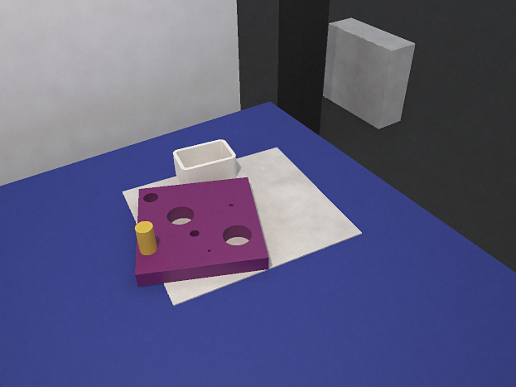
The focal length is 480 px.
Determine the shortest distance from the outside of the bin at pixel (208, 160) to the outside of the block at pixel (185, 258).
0.4 in
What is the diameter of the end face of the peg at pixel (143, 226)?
1.1 in
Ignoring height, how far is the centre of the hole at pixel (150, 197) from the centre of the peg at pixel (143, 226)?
5.2 in
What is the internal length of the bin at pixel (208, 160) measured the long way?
3.8 in
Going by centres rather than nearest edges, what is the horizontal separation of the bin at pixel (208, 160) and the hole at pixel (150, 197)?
5.4 in
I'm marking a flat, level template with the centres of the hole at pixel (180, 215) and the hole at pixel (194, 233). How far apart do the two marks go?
2.1 in
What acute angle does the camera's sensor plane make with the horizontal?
52°
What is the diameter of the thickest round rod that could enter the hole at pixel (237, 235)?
1.9 in
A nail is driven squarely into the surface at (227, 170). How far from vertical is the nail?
90°
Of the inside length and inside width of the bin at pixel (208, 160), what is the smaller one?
2.4 in
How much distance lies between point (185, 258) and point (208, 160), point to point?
11.5 in
